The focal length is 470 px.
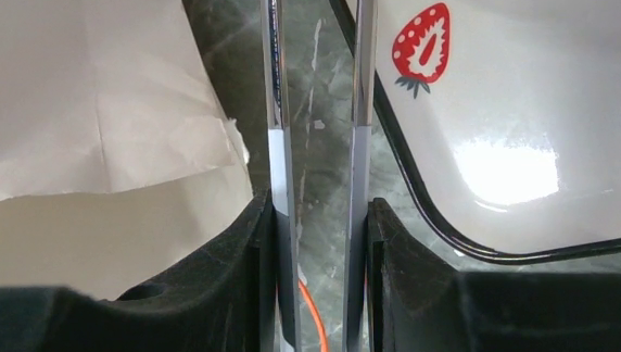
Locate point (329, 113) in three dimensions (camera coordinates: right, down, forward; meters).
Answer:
(0.012, -0.038, 0.284)

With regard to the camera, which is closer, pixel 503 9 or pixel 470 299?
pixel 470 299

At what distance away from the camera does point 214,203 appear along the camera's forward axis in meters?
0.35

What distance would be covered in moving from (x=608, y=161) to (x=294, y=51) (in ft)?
0.60

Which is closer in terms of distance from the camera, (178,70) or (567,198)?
(567,198)

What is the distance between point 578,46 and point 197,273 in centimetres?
16.4

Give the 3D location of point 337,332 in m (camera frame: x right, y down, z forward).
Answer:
(0.020, 0.112, 0.343)

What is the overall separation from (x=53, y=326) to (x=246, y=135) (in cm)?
31.9

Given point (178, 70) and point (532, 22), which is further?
point (178, 70)

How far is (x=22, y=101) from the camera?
22.4 cm

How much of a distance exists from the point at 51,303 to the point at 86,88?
0.23 metres

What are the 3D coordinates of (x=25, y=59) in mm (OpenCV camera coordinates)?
(-139, -58, 237)

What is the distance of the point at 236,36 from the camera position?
0.33 meters

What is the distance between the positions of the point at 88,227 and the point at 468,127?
0.25 m

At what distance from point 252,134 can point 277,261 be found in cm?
23.1

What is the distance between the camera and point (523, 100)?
0.633 feet

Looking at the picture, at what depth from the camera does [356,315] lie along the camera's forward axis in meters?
0.13

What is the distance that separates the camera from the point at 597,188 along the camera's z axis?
0.593 ft

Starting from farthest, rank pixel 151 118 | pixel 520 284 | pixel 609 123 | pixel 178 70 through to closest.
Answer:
pixel 178 70 → pixel 151 118 → pixel 609 123 → pixel 520 284

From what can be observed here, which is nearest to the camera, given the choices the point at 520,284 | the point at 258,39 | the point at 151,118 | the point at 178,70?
the point at 520,284

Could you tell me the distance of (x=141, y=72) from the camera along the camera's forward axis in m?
0.25

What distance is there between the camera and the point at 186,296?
7.5cm

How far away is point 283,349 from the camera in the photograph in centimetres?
13.0
